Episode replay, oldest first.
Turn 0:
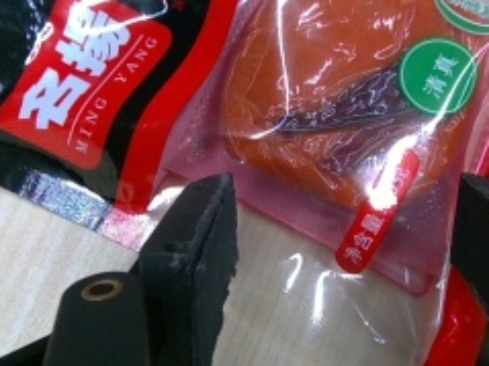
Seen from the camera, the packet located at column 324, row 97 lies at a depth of 9.7 cm.
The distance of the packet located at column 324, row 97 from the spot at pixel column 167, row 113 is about 3.7 cm.
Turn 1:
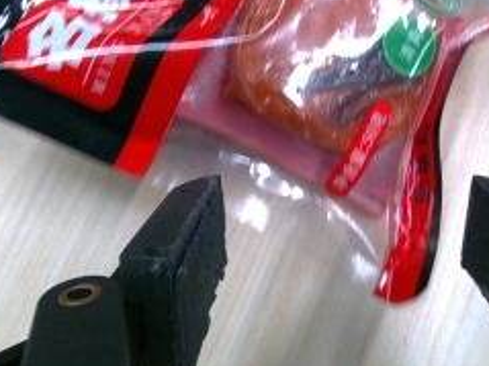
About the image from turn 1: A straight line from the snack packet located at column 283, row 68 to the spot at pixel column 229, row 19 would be 2.0 cm long.
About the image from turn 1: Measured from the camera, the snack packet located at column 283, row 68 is 12.7 cm away.
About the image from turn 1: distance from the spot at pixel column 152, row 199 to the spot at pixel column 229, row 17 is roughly 6.2 cm
